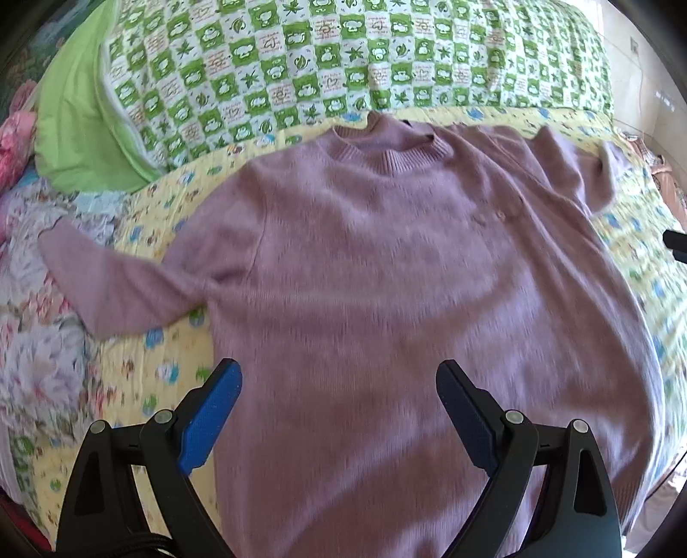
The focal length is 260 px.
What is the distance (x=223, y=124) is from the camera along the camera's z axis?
34.2 cm

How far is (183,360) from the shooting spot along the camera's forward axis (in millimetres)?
262

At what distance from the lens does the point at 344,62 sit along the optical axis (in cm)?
29.1

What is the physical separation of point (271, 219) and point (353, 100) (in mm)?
254

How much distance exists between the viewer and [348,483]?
17.1cm

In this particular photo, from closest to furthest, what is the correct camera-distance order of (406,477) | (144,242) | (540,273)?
(406,477) < (540,273) < (144,242)

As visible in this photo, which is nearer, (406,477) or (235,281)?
(406,477)

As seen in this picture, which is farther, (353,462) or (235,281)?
(235,281)

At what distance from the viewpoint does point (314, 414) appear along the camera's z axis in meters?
0.208

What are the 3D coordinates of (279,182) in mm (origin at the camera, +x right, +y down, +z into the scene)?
(-72, -128, 299)

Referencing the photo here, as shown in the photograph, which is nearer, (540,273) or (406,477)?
(406,477)

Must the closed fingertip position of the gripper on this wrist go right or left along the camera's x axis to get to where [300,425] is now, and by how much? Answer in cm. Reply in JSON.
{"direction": "left", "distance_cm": 3.3}

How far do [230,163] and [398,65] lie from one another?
1.078ft

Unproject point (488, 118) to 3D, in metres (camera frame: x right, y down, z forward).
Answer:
(0.305, -0.345, 0.397)

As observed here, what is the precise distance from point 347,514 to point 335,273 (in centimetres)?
22.4

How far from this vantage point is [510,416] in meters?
0.064

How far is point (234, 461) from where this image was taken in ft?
0.641

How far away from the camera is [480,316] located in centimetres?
22.0

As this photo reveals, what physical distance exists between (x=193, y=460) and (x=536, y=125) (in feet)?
2.346

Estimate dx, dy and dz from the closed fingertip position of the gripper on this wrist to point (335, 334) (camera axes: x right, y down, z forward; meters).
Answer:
(-0.003, 0.007, 0.105)

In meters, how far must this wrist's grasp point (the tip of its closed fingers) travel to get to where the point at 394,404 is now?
0.096

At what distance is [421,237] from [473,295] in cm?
8.3

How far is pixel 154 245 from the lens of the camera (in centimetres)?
33.8

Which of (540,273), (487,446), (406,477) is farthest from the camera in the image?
(540,273)

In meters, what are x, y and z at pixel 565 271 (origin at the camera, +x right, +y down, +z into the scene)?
(0.257, -0.018, 0.219)

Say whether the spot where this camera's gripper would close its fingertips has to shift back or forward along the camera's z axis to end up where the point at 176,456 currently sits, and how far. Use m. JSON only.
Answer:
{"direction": "back", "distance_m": 0.079}

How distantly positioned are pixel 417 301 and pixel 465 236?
0.098m
